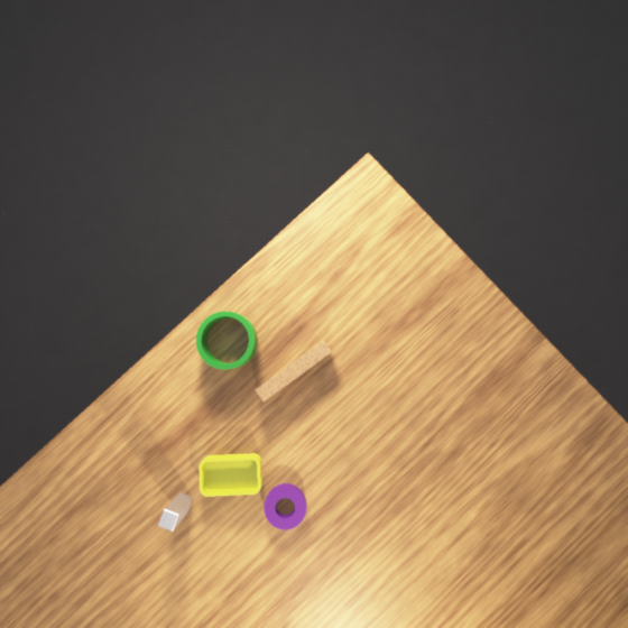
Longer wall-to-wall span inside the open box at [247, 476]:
3.5 inches
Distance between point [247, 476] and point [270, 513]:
2.7 inches
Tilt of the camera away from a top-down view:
4 deg
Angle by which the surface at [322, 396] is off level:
0 deg
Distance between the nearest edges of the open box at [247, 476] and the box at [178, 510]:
0.9 inches
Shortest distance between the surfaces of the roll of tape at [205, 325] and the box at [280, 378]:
1.8 inches
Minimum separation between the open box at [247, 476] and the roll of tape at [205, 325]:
5.6 inches
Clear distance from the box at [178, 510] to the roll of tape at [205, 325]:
8.5 inches
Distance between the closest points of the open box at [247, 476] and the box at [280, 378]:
3.5 inches
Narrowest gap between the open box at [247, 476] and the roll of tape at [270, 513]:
0.6 inches
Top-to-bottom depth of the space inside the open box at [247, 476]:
0.8 inches
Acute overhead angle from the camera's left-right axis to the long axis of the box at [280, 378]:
36 deg
